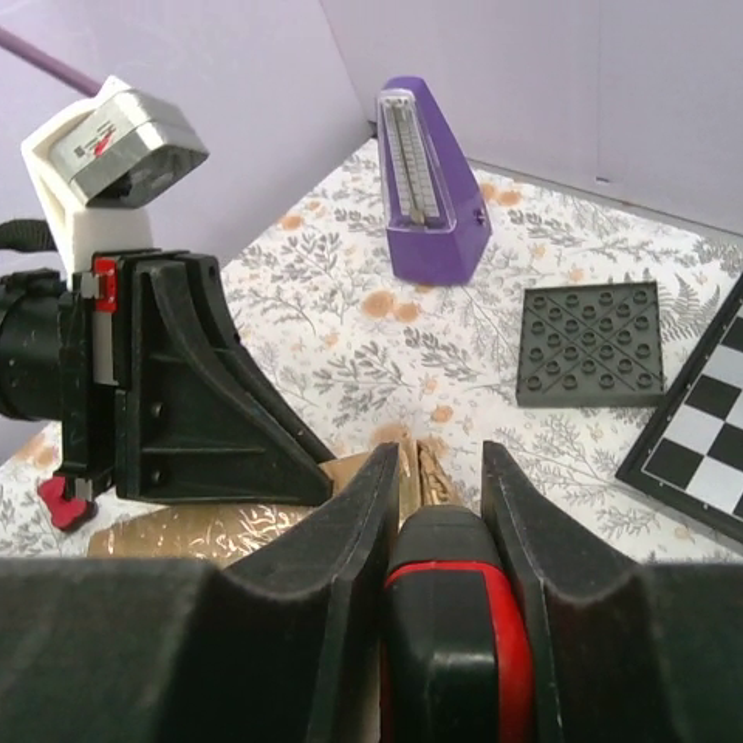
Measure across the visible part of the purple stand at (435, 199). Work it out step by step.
Physical span ≈ 20.6 cm
Opposite edges: (424, 82), (444, 285)
Span in the image = √((444 − 424)² + (285 − 82)²) = 204 px
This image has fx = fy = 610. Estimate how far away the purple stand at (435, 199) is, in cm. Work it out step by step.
Distance = focal length × physical span ÷ span in the image = 610 × 20.6 ÷ 204 = 61.6 cm
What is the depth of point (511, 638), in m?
0.074
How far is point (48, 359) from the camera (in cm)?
23.8
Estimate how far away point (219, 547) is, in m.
0.256
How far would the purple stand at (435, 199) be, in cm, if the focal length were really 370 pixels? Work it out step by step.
Distance = focal length × physical span ÷ span in the image = 370 × 20.6 ÷ 204 = 37.4 cm
